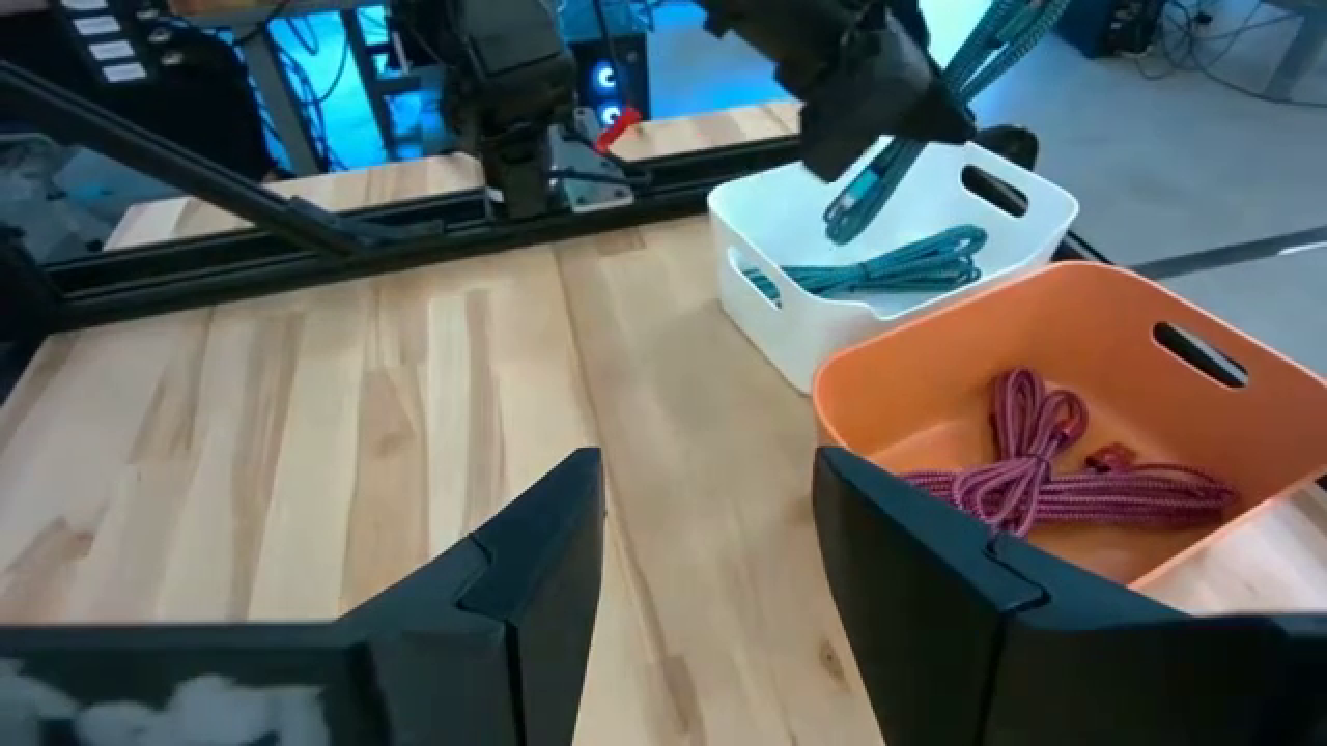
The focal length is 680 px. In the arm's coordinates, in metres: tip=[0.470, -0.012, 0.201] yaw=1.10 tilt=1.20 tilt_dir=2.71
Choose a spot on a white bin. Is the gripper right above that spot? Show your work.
White bin: pixel (768, 208)
Where the gripper would land: below the image
Gap right in the image ~ 0.046 m
Gap up in the image ~ 0.339 m
Image right, in the arm's axes = (cos(yaw), sin(yaw)) = (cos(1.10), sin(1.10)) = (0.454, 0.891)
Image up, in the arm's axes = (-sin(yaw), cos(yaw)) = (-0.891, 0.454)
Move = gap right * image right + gap up * image up = 0.046 * (0.454, 0.891) + 0.339 * (-0.891, 0.454) = (-0.281, 0.195) m
Goal = tip + move = (0.470, -0.012) + (-0.281, 0.195) = (0.189, 0.183) m
Length of the move = sqrt((-0.281)**2 + 0.195**2) = 0.342 m
Lined up (within 0.02 m)? 0.342 >= 0.02, so no
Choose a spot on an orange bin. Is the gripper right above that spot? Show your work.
Orange bin: pixel (1070, 322)
Where the gripper would land: below the image
Gap right in the image ~ 0.200 m
Gap up in the image ~ 0.225 m
Image right, in the arm's axes = (cos(yaw), sin(yaw)) = (cos(1.10), sin(1.10)) = (0.454, 0.891)
Image up, in the arm's axes = (-sin(yaw), cos(yaw)) = (-0.891, 0.454)
Move = gap right * image right + gap up * image up = 0.200 * (0.454, 0.891) + 0.225 * (-0.891, 0.454) = (-0.110, 0.280) m
Goal = tip + move = (0.470, -0.012) + (-0.110, 0.280) = (0.360, 0.268) m
Length of the move = sqrt((-0.110)**2 + 0.280**2) = 0.301 m
Lined up (within 0.02 m)? 0.301 >= 0.02, so no
